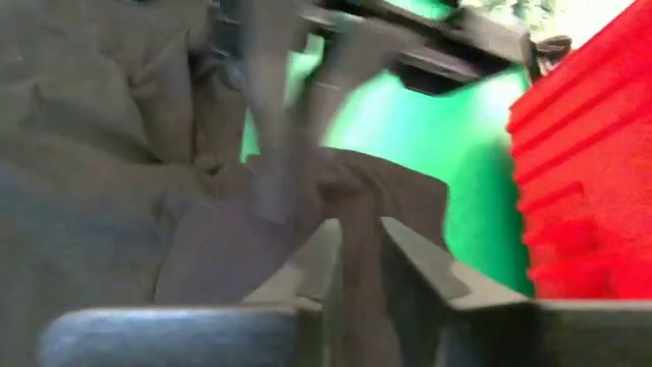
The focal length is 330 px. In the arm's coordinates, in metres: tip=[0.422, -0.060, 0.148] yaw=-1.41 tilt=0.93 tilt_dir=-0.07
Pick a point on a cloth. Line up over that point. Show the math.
Cloth: at (120, 120)
Spot straight below the gripper: (281, 311)
Offset right in the image ≈ -0.131 m
Offset up in the image ≈ 0.127 m
Image right, in the arm's axes = (cos(yaw), sin(yaw)) = (cos(-1.41), sin(-1.41)) = (0.160, -0.987)
Image up, in the arm's axes = (-sin(yaw), cos(yaw)) = (0.987, 0.160)
Move = offset right × image right + offset up × image up = -0.131 × (0.160, -0.987) + 0.127 × (0.987, 0.160) = (0.104, 0.150) m
Target = tip + move = (0.422, -0.060) + (0.104, 0.150) = (0.526, 0.090) m
Length of the move = √(0.104² + 0.150²) = 0.183 m
Already lined up (within 0.02 m)? 0.183 ≥ 0.02, so no
